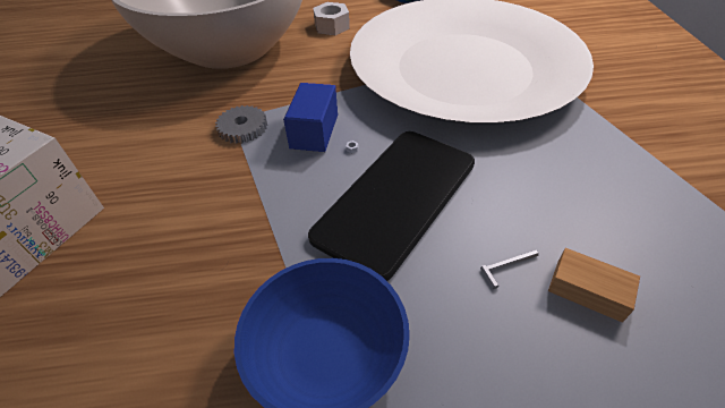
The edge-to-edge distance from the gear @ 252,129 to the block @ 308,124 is 28 mm.
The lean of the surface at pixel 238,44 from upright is 31 deg.
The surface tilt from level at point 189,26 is 80 deg.
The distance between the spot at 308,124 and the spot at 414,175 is 94 mm.
